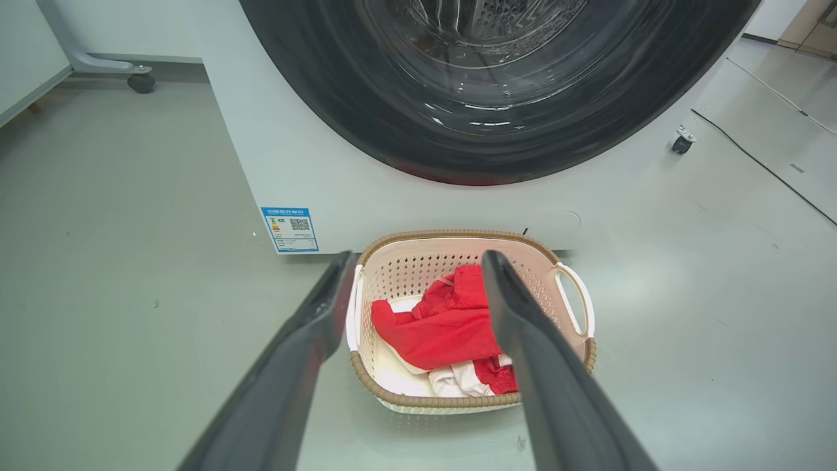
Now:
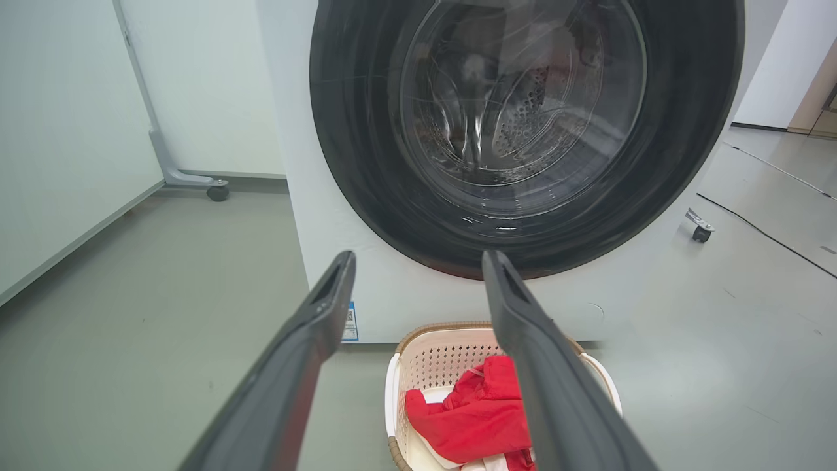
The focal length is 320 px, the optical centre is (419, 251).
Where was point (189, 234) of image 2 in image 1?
[111, 133]
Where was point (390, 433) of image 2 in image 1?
[352, 348]
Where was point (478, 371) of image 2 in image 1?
[449, 281]
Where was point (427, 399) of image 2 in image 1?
[395, 308]
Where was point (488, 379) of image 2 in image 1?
[458, 288]
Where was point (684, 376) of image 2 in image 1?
[646, 284]
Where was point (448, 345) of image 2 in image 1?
[417, 255]
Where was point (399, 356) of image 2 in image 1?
[361, 267]
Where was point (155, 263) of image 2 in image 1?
[73, 169]
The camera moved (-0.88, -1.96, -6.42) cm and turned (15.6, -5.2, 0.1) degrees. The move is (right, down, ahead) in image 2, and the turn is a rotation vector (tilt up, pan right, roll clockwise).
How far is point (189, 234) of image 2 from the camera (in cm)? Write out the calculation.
Match in image 1: (111, 133)
Lens distortion: too large to triangulate
Depth ≈ 95.2 cm
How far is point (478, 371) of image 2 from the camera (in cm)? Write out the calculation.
Match in image 1: (449, 281)
Lens distortion: small
Without the rotation = (449, 281) rotated by (-15.6, 5.2, -0.1) degrees = (482, 375)
Parallax in x = 482 − 478 = 4 px, too small to triangulate
Depth ≈ 54.7 cm
